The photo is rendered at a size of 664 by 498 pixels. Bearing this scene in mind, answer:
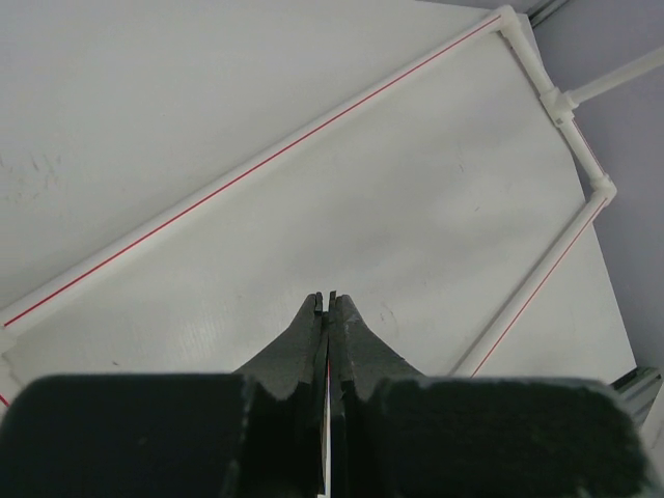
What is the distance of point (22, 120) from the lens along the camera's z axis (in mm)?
387

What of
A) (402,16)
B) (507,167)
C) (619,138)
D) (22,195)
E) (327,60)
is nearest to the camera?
(22,195)

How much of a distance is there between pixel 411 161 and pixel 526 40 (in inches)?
13.81

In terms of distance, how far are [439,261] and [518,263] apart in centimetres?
15.6

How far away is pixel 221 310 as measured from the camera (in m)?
0.435

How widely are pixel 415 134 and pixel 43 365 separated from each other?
0.523 m

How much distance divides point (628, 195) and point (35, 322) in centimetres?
88.6

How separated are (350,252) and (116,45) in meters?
0.349

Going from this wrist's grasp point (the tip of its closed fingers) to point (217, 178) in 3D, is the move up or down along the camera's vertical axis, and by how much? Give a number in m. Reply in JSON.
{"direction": "up", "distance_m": 0.102}

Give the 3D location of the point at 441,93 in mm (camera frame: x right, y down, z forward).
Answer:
(165, -251, 629)

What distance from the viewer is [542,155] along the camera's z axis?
2.322ft

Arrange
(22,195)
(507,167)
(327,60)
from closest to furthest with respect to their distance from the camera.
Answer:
(22,195)
(327,60)
(507,167)

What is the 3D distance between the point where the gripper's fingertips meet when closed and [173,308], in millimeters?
315

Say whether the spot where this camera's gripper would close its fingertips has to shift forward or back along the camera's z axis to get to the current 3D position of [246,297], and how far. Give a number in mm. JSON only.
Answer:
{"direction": "forward", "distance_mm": 300}

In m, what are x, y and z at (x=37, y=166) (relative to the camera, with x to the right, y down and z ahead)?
(-0.285, -0.085, 0.386)

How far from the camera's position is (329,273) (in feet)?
1.631

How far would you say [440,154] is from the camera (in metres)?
0.607

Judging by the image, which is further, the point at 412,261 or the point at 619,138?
the point at 619,138

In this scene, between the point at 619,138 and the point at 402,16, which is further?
the point at 619,138

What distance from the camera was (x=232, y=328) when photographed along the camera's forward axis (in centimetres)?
43.8

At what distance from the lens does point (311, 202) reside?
0.503 meters

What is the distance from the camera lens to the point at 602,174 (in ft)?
2.403

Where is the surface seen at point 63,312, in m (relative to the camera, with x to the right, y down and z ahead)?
(-0.253, 0.053, 0.375)

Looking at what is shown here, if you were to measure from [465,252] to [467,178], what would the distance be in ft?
0.383

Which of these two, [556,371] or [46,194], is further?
[556,371]

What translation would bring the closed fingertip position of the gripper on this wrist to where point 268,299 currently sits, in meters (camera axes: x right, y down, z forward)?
(-0.074, 0.032, 0.310)

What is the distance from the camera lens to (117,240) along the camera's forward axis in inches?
15.59
